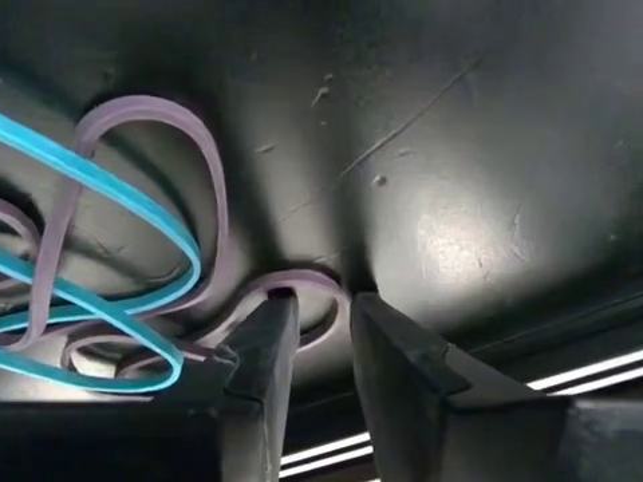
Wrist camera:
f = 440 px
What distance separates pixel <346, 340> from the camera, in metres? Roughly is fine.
0.12 metres.
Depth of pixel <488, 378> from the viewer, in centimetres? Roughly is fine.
7 centimetres.
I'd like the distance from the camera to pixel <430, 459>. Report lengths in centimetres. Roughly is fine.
6 centimetres.
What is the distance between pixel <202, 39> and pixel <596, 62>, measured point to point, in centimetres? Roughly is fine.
6 centimetres.
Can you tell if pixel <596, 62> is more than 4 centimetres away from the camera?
Yes.
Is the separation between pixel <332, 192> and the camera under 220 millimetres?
Yes.
